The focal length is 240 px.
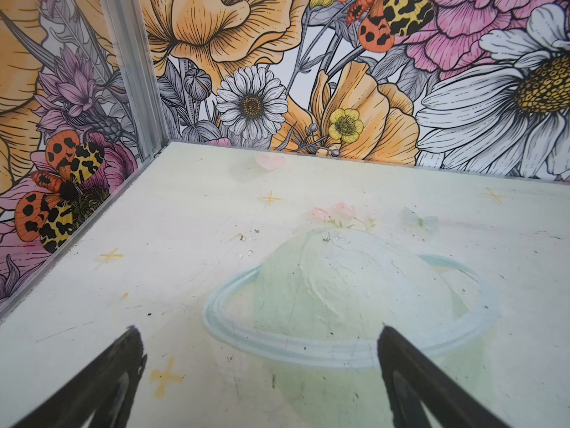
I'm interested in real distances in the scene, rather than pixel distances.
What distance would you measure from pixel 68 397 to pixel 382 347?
0.338 feet

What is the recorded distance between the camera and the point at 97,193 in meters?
0.347

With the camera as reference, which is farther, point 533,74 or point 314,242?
point 533,74

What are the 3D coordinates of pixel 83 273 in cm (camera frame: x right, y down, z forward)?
(-20.1, 5.5, 22.2)

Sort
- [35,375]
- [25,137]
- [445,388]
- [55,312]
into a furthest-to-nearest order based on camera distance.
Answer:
[25,137] > [55,312] > [35,375] > [445,388]

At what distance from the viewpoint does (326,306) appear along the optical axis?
227 millimetres

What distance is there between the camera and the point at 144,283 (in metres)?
0.223

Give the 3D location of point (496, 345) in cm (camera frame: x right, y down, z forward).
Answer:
(17.4, 10.2, 22.0)

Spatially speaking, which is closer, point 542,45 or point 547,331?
point 547,331

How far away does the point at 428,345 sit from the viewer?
0.213m

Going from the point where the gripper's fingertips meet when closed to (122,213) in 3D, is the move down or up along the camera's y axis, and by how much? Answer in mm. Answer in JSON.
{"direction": "up", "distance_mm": 49}

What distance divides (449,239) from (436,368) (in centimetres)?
27.5

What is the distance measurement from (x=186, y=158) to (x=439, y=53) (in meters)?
0.409

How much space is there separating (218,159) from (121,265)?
221 mm

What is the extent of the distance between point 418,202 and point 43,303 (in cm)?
44.2

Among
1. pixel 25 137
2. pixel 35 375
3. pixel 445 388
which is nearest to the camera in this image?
pixel 445 388

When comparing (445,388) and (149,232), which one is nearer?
(445,388)

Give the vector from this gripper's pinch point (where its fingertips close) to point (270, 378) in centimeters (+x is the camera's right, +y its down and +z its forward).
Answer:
(-0.2, 6.5, 8.6)

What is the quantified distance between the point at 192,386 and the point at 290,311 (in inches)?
3.69

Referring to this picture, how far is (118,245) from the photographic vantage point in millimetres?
250

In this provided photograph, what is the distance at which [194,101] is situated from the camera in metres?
0.427

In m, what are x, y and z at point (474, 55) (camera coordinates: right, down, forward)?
(0.263, -0.209, 0.357)

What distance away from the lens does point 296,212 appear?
31.8cm

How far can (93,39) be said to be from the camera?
0.303 metres

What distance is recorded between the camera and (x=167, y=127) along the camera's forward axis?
0.461 metres

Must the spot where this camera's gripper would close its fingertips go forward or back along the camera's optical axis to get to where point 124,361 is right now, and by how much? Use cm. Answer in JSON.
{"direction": "back", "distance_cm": 1.8}

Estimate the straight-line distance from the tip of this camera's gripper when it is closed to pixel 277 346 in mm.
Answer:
114
